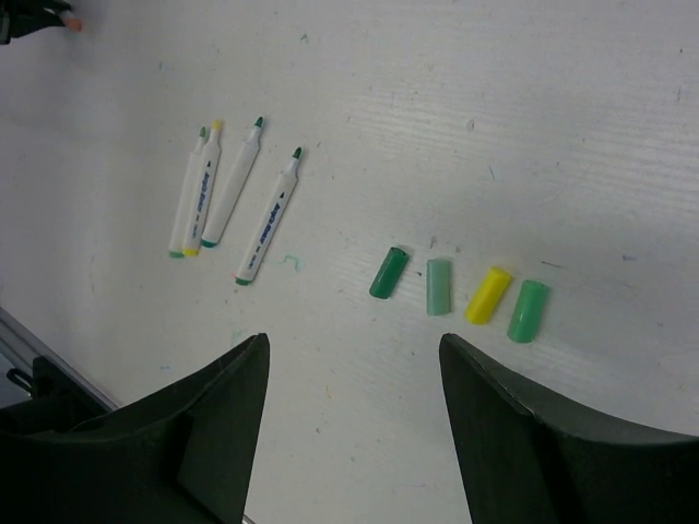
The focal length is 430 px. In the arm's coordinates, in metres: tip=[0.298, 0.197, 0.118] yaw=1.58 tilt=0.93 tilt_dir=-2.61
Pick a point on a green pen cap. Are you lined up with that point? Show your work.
Green pen cap: at (384, 283)
Spot straight below the gripper: (463, 284)
Offset right in the picture ~ -0.044 m
Offset up in the picture ~ -0.002 m
Picture right, in the arm's axes = (cos(yaw), sin(yaw)) = (cos(1.58), sin(1.58)) = (-0.009, 1.000)
Picture up, in the arm's axes = (-sin(yaw), cos(yaw)) = (-1.000, -0.009)
Move = offset right * picture right + offset up * picture up = -0.044 * (-0.009, 1.000) + (-0.002) * (-1.000, -0.009) = (0.002, -0.044) m
Goal = tip + move = (0.298, 0.197) + (0.002, -0.044) = (0.300, 0.153) m
Length of the move = sqrt(0.002**2 + (-0.044)**2) = 0.044 m
Lined up (within 0.02 m)? 0.044 >= 0.02, so no
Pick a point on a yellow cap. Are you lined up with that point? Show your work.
Yellow cap: at (496, 281)
Spot straight below the gripper: (463, 284)
Offset right in the picture ~ 0.020 m
Offset up in the picture ~ 0.005 m
Picture right, in the arm's axes = (cos(yaw), sin(yaw)) = (cos(1.58), sin(1.58)) = (-0.009, 1.000)
Picture up, in the arm's axes = (-sin(yaw), cos(yaw)) = (-1.000, -0.009)
Move = offset right * picture right + offset up * picture up = 0.020 * (-0.009, 1.000) + 0.005 * (-1.000, -0.009) = (-0.005, 0.020) m
Goal = tip + move = (0.298, 0.197) + (-0.005, 0.020) = (0.293, 0.217) m
Length of the move = sqrt((-0.005)**2 + 0.020**2) = 0.021 m
Lined up (within 0.02 m)? 0.021 >= 0.02, so no
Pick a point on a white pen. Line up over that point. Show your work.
White pen: at (253, 257)
Spot straight below the gripper: (463, 284)
Offset right in the picture ~ -0.153 m
Offset up in the picture ~ 0.009 m
Picture right, in the arm's axes = (cos(yaw), sin(yaw)) = (cos(1.58), sin(1.58)) = (-0.009, 1.000)
Picture up, in the arm's axes = (-sin(yaw), cos(yaw)) = (-1.000, -0.009)
Move = offset right * picture right + offset up * picture up = -0.153 * (-0.009, 1.000) + 0.009 * (-1.000, -0.009) = (-0.008, -0.153) m
Goal = tip + move = (0.298, 0.197) + (-0.008, -0.153) = (0.290, 0.044) m
Length of the move = sqrt((-0.008)**2 + (-0.153)**2) = 0.153 m
Lined up before moving (within 0.02 m)? 0.153 >= 0.02, so no
